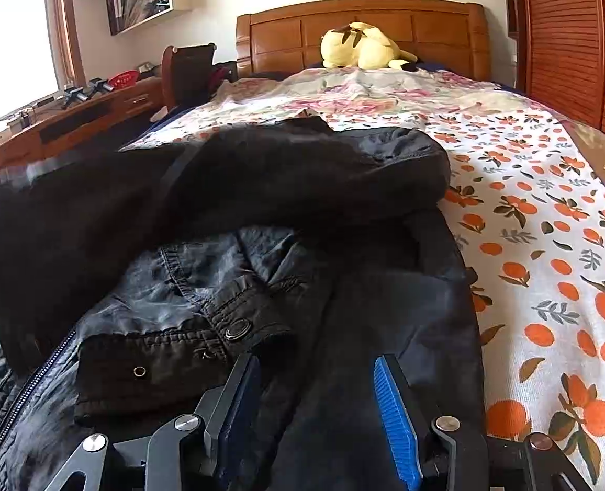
range to pixel (236,247)	23.7 centimetres
the metal snaps @ (237,330) depth	16.0 centimetres
deeper of pixel (93,63) and the floral orange-print bedspread @ (581,290)	pixel (93,63)
depth reading for pixel (495,468)	5.3 centimetres
